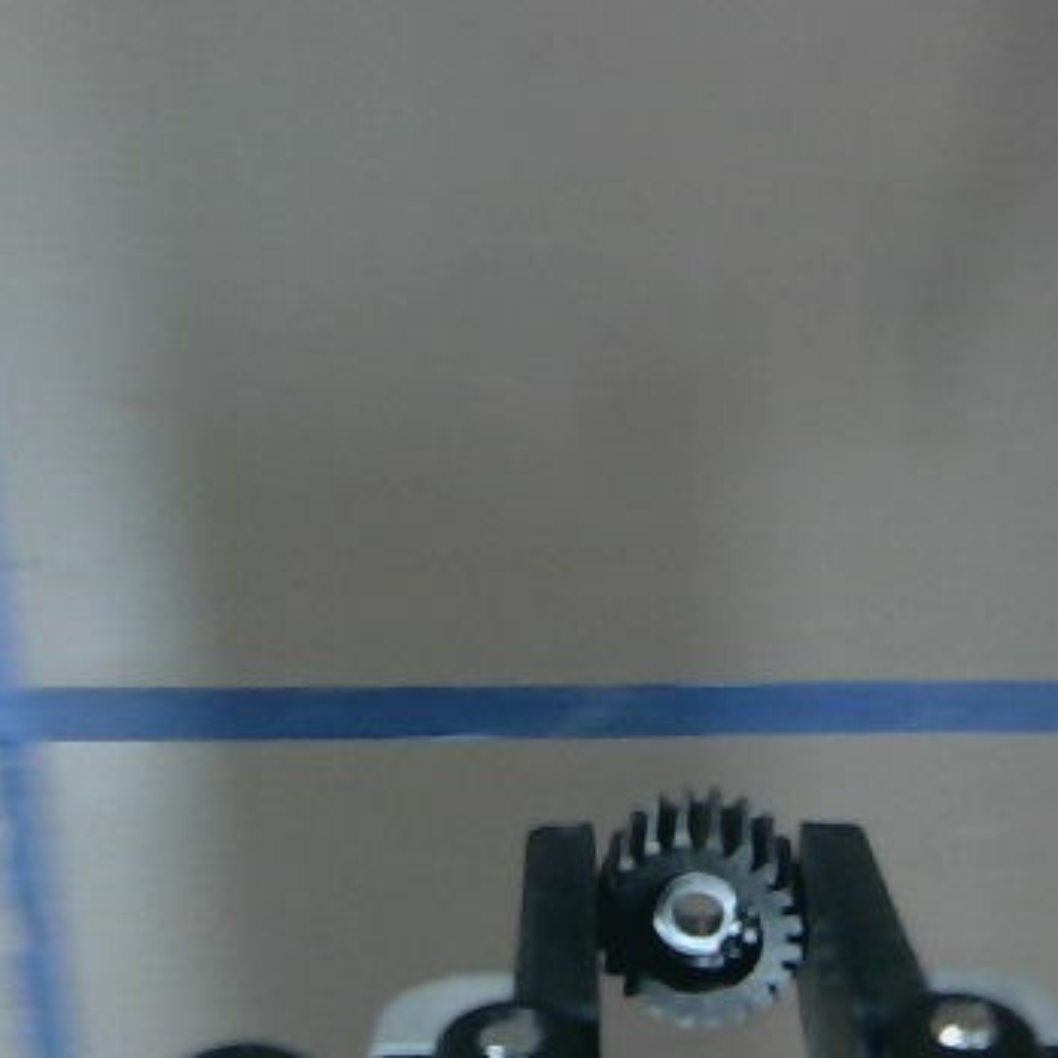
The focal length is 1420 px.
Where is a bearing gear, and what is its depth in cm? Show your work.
Position in the image: (694, 886)
Edges: (684, 795), (713, 1027)
Apparent size = sqrt((713 - 684)^2 + (1027 - 795)^2) = 234 px
True size: about 2.4 cm
Distance = focal length * true size / apparent size = 1420 * 2.4 / 234 = 14.6 cm
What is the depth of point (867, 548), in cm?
25.7
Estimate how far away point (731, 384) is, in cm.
24.7
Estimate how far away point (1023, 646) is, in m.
0.263
